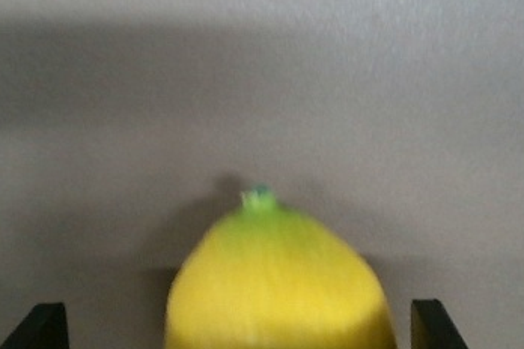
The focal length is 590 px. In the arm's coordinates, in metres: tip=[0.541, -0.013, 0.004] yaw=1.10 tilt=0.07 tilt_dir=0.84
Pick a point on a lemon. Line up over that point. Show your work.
Lemon: pixel (283, 337)
Spot straight below the gripper: (240, 309)
Gap right in the image ~ 0.009 m
Gap up in the image ~ 0.016 m (measured in the arm's xy plane; from this camera angle, the point appears below the landing spot)
Image right, in the arm's axes = (cos(yaw), sin(yaw)) = (cos(1.10), sin(1.10)) = (0.454, 0.891)
Image up, in the arm's axes = (-sin(yaw), cos(yaw)) = (-0.891, 0.454)
Move = gap right * image right + gap up * image up = 0.009 * (0.454, 0.891) + 0.016 * (-0.891, 0.454) = (-0.010, 0.015) m
Target = tip + move = (0.541, -0.013) + (-0.010, 0.015) = (0.531, 0.002) m
Length of the move = sqrt((-0.010)**2 + 0.015**2) = 0.018 m
Lined up before the move (within 0.02 m)? 0.018 < 0.02, so yes
